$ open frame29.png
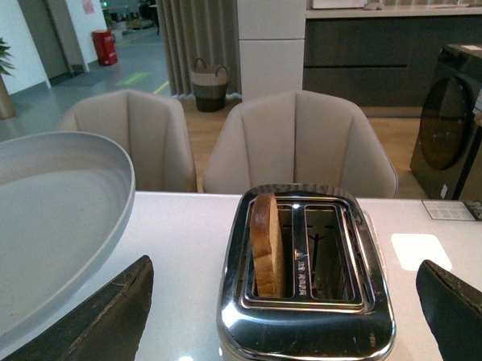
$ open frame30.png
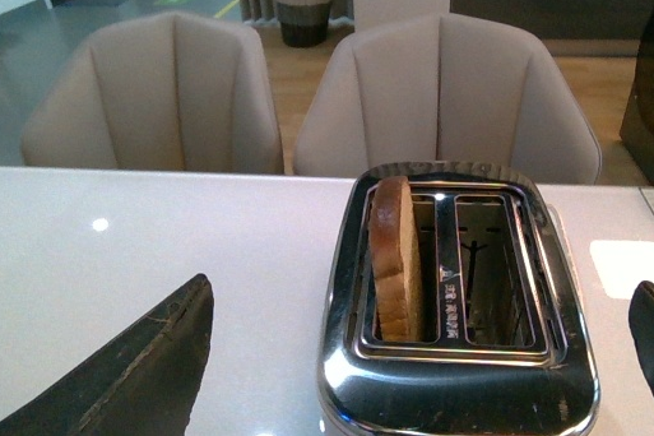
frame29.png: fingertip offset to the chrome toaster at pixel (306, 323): right by 1.2 in, down by 5.8 in, forward by 3.8 in
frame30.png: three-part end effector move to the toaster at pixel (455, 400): right by 1.2 in, down by 5.8 in, forward by 3.4 in
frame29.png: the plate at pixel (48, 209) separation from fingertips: 8.6 in
